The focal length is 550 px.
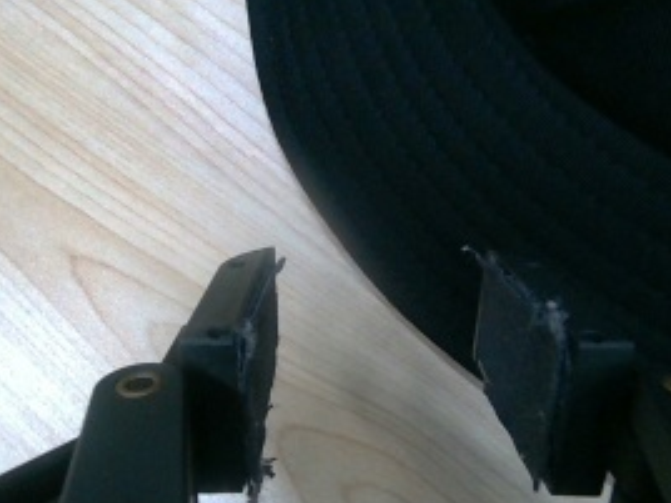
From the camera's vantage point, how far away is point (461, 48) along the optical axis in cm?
14.6

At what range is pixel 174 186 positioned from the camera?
6.34 inches

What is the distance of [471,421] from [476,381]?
0.42 inches

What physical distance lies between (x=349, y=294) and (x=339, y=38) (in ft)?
0.246

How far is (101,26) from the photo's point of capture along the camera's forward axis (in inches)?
7.06

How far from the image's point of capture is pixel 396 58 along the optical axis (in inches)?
6.02

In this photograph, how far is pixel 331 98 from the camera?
16.0 centimetres

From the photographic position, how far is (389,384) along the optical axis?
0.144 meters

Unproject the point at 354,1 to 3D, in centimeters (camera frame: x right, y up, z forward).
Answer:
(0.5, 7.3, 16.1)

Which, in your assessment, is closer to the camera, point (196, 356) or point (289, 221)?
point (196, 356)

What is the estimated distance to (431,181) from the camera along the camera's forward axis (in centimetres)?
14.8

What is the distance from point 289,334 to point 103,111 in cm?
9.2

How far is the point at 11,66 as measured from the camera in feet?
0.569

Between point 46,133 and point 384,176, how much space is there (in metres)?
0.104

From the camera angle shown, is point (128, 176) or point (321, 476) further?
point (128, 176)

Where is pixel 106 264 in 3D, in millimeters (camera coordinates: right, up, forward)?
(-65, -4, 152)

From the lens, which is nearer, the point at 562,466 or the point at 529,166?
the point at 562,466

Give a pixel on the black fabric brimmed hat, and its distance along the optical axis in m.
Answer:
(599,146), 0.138 m
